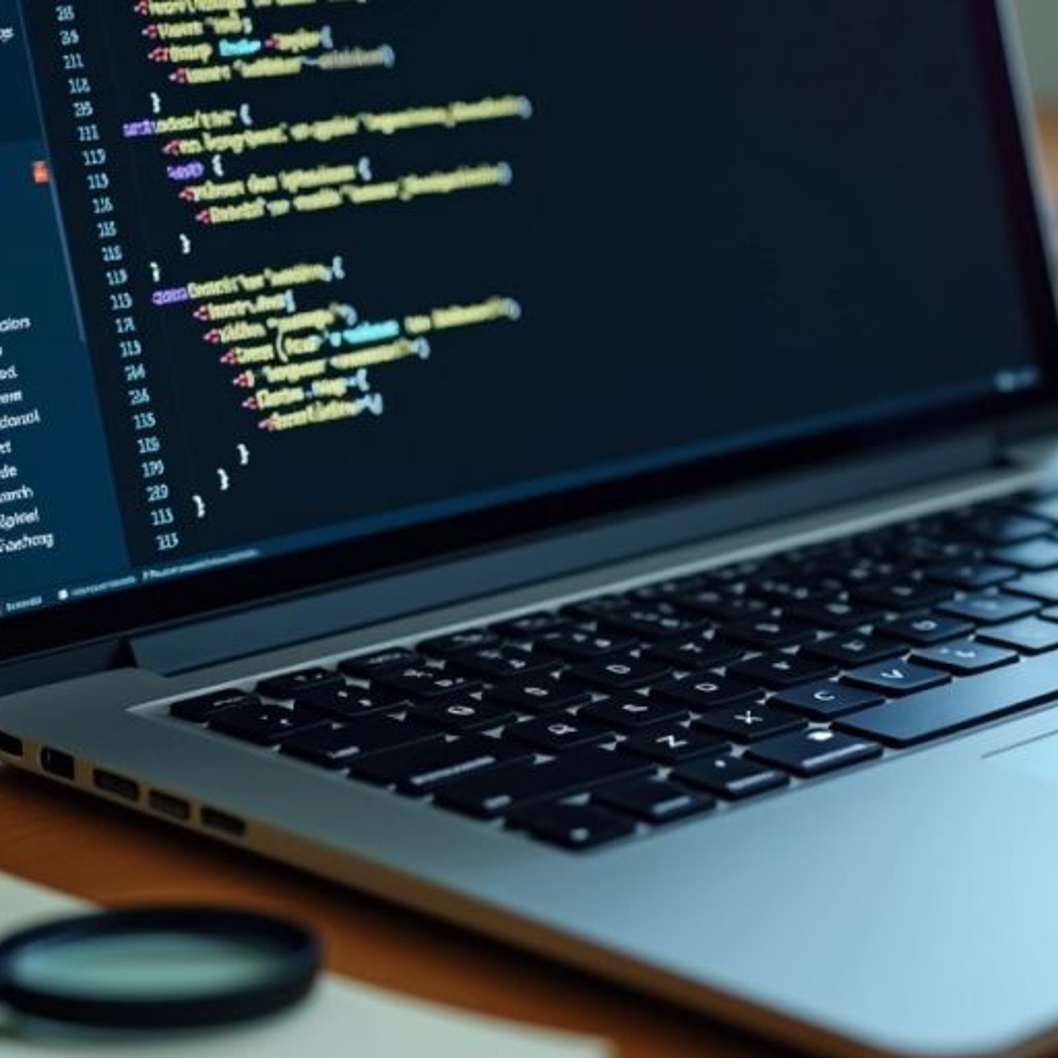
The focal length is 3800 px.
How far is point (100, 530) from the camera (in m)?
0.733
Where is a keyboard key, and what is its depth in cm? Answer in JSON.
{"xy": [1032, 685], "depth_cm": 71.9}
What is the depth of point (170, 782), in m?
0.671
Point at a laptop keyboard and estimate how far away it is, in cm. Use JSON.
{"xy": [823, 656], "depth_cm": 73.4}
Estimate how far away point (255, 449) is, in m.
0.757
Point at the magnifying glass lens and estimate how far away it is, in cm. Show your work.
Location: (149, 968)
Endpoints: (9, 970), (290, 963)
Size in the image = √((290 - 9)² + (970 - 963)²) = 281 px
Real size ≈ 4.4 cm
Depth = focal length × real size / size in the image = 3800 × 4.4 / 281 = 59.5 cm
